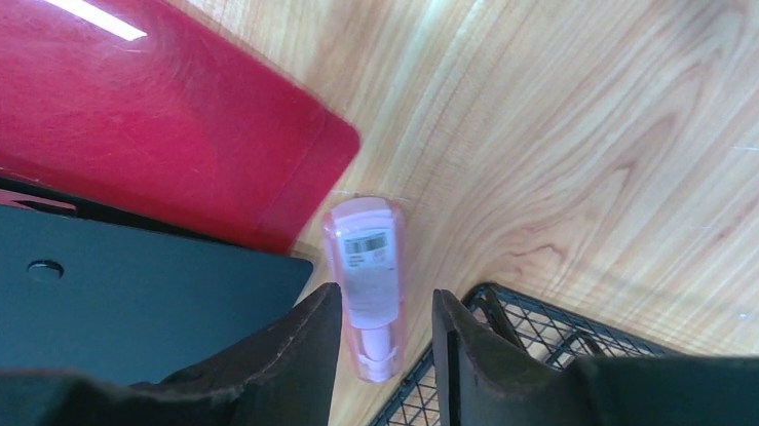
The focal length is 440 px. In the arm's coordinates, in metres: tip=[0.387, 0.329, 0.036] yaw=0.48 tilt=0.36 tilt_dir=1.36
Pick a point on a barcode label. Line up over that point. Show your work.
Barcode label: at (367, 271)
Where the gripper would land: (381, 285)
Gap right in the image ≈ -0.004 m
Gap up in the image ≈ 0.008 m
Image right, in the arm's axes = (cos(yaw), sin(yaw)) = (cos(0.48), sin(0.48)) = (0.887, 0.462)
Image up, in the arm's axes = (-sin(yaw), cos(yaw)) = (-0.462, 0.887)
Move = gap right × image right + gap up × image up = -0.004 × (0.887, 0.462) + 0.008 × (-0.462, 0.887) = (-0.007, 0.005) m
Target = tip + move = (0.387, 0.329) + (-0.007, 0.005) = (0.380, 0.334) m
Length of the move = √((-0.007)² + 0.005²) = 0.009 m
Lined up to begin with (within 0.02 m)? 0.009 < 0.02, so yes
